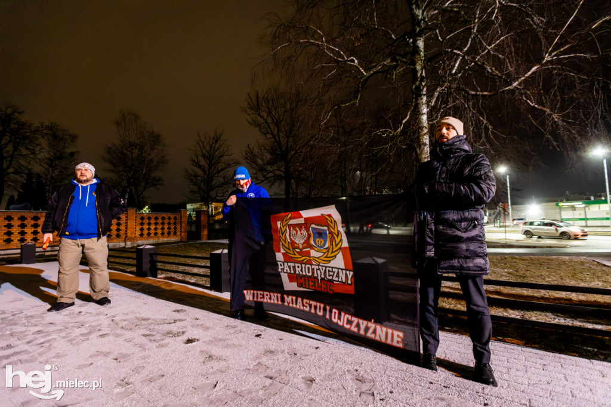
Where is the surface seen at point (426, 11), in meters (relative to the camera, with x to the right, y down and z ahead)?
(2.62, -4.14, 6.12)

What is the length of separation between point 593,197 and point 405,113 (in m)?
59.4

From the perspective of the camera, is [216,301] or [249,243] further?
[216,301]

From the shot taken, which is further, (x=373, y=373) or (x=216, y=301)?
(x=216, y=301)

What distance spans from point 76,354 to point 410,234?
3402 mm

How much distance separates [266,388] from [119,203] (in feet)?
12.8

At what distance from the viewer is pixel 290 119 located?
20.6 meters

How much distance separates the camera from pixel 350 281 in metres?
2.90

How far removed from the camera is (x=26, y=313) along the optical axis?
13.2 feet

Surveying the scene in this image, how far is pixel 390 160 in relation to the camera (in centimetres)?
641

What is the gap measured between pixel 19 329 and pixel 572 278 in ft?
35.7

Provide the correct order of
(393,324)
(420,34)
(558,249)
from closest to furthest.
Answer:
(393,324) < (420,34) < (558,249)

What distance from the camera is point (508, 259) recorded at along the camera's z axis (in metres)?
10.7

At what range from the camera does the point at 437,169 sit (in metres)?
2.54

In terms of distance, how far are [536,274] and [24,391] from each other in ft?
33.0

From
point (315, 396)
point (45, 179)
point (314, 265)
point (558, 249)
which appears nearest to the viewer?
point (315, 396)

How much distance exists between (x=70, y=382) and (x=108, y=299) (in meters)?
2.58

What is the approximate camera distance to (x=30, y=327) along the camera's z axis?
345 cm

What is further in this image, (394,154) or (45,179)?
(45,179)

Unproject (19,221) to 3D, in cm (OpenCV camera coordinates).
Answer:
(-1625, 100, 1616)

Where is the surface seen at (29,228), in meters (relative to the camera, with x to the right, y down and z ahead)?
(-16.00, 1.44, 16.45)

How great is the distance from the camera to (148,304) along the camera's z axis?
4.51m

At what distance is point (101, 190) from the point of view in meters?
4.42
